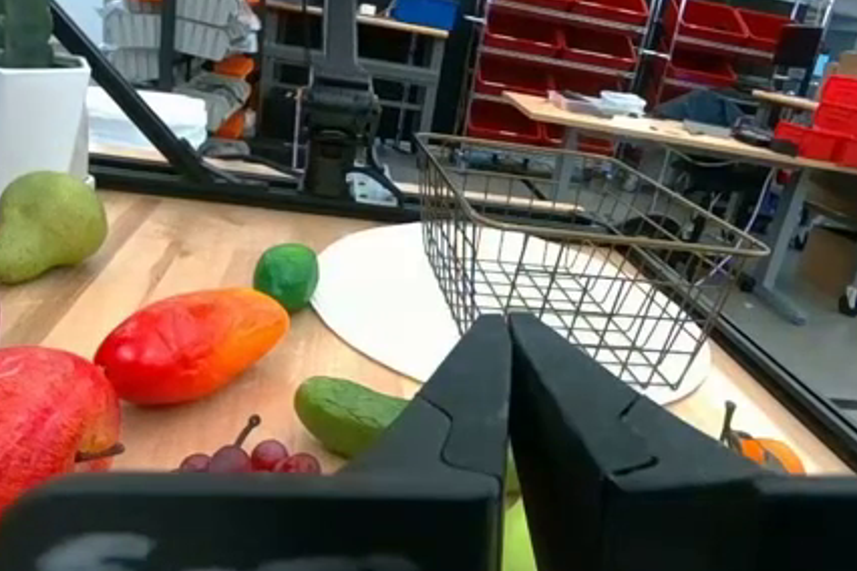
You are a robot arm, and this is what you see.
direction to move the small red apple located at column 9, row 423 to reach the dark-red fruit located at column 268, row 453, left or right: right
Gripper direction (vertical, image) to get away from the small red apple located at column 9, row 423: up.
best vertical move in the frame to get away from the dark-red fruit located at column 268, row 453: up
